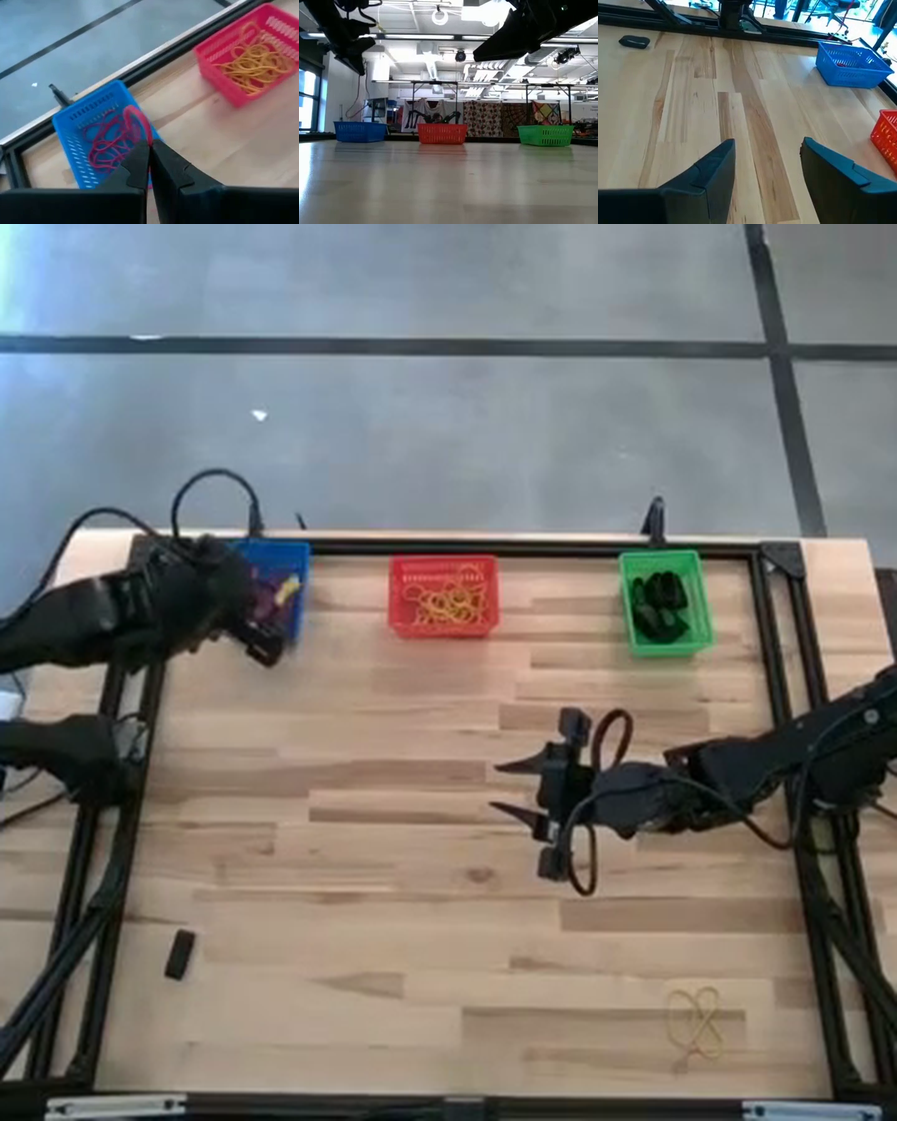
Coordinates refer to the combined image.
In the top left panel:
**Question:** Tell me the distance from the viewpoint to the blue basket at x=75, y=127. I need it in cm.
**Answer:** 30.6 centimeters

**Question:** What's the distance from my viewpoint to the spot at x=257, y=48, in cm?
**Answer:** 35.0 centimeters

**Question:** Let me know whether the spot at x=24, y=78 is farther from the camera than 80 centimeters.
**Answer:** yes

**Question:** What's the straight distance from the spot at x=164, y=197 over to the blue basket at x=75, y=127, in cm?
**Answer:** 26.1 centimeters

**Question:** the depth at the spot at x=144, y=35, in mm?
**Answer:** 1618 millimeters

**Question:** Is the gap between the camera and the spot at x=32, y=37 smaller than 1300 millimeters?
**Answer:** no

